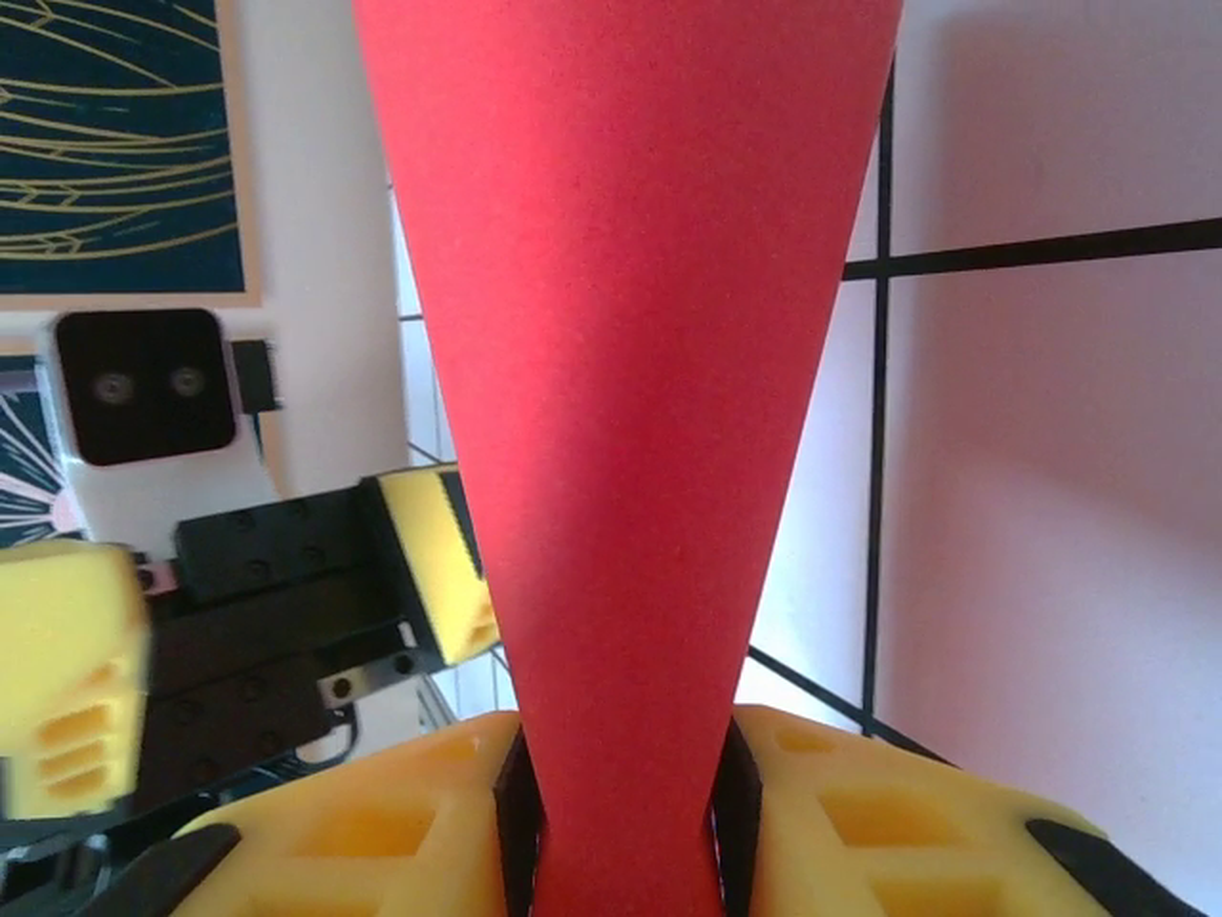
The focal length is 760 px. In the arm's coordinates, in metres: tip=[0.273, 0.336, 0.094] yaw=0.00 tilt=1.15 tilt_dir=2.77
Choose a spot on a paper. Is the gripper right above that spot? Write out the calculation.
Paper: pixel (631, 287)
Going straight down, the gripper lands at: (1063, 634)
Gap right in the image ≈ 0.027 m (as if seen from straight overhead; perspective puts the point's pixel left of the landing spot)
Gap up in the image ≈ 0.053 m
Image right, in the arm's axes = (cos(yaw), sin(yaw)) = (cos(0.00), sin(0.00)) = (1.000, 0.000)
Image up, in the arm's axes = (-sin(yaw), cos(yaw)) = (0.000, 1.000)
Move = gap right × image right + gap up × image up = 0.027 × (1.000, 0.000) + 0.053 × (0.000, 1.000) = (0.027, 0.053) m
Target = tip + move = (0.273, 0.336) + (0.027, 0.053) = (0.300, 0.389) m
Length of the move = √(0.027² + 0.053²) = 0.059 m
Lined up (within 0.02 m)? 0.059 ≥ 0.02, so no
